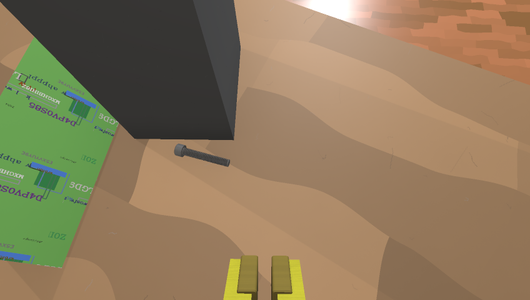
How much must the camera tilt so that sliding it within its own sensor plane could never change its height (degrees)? 23
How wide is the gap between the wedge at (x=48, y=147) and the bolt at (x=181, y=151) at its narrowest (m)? 0.054
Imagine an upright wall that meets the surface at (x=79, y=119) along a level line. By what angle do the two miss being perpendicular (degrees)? 53
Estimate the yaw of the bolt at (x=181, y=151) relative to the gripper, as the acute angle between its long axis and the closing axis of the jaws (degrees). 16
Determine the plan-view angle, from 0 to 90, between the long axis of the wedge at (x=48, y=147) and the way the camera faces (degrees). 14
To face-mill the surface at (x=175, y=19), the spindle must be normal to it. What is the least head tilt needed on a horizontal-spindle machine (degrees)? 0
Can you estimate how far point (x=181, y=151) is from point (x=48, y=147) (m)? 0.087
